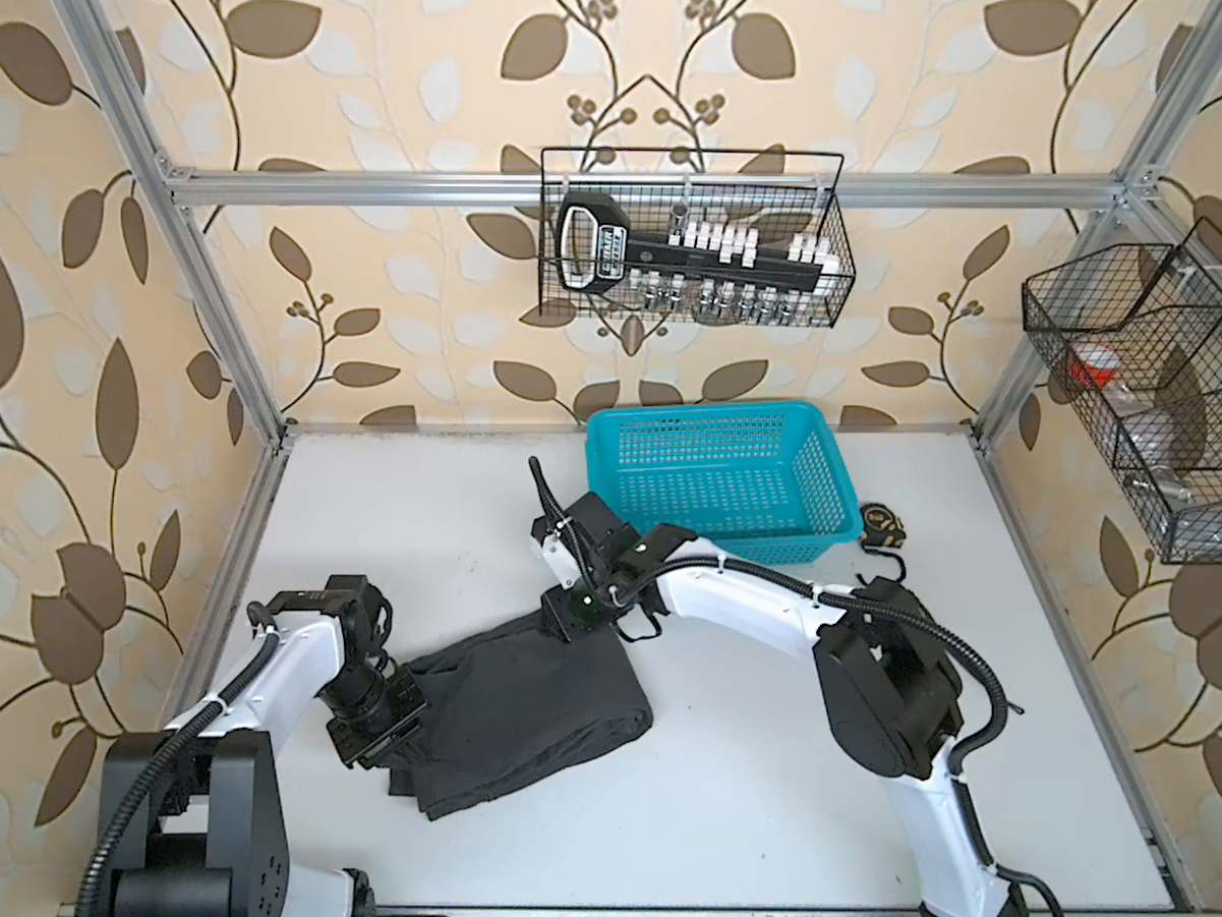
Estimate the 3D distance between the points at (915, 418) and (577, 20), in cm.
80.5
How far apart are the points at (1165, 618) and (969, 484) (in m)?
0.338
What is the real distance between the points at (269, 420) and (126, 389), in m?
0.328
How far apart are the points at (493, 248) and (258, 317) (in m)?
0.370
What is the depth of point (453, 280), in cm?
104.3
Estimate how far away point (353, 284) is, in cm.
105.6
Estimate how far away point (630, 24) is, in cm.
80.9
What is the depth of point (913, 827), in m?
0.617
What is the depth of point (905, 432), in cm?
123.8
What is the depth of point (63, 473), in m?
0.778
